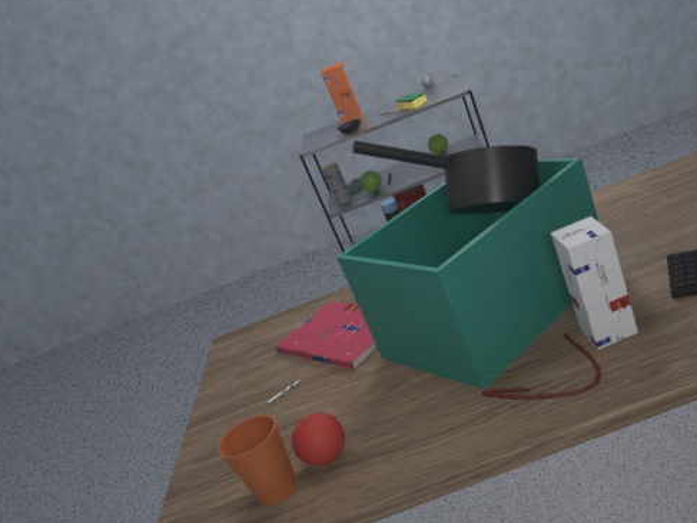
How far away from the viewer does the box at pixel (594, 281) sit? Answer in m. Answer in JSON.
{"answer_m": 1.05}
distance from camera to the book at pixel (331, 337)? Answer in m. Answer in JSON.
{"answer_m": 1.46}
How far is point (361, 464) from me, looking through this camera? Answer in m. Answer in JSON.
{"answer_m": 1.08}
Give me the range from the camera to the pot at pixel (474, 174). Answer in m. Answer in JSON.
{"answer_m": 1.21}
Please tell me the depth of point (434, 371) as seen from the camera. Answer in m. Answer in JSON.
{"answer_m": 1.21}
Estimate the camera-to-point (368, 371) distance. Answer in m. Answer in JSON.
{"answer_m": 1.31}
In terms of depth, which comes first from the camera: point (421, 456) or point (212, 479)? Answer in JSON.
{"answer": "point (421, 456)"}
